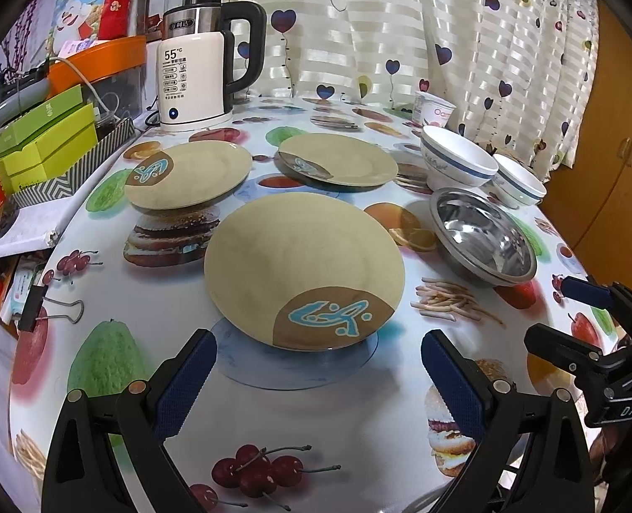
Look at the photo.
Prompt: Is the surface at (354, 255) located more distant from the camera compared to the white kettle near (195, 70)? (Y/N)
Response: N

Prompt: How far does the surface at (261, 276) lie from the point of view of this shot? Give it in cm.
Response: 18.0 centimetres

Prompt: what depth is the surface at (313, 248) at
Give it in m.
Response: 0.206 metres

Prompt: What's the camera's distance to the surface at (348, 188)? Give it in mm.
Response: 283 millimetres

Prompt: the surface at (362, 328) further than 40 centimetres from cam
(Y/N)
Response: N

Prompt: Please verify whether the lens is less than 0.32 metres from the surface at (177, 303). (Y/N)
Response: Y

